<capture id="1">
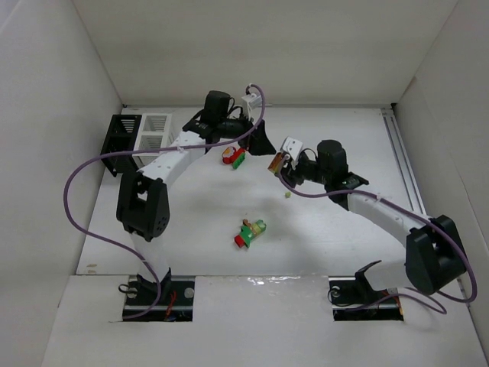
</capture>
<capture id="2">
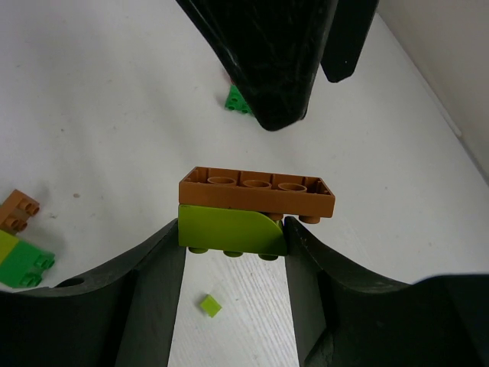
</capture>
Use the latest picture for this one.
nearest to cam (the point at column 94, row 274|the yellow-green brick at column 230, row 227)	The point at column 94, row 274
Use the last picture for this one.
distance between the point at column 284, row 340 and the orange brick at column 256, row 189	229mm
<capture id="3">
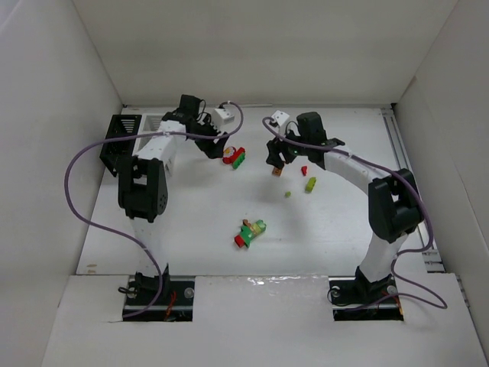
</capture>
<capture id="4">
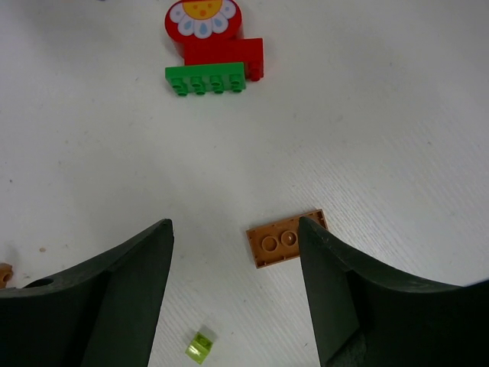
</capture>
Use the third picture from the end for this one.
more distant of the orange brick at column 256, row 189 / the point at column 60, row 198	The point at column 60, row 198
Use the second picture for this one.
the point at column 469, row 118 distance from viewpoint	450mm
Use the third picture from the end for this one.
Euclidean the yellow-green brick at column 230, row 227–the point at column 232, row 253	14mm
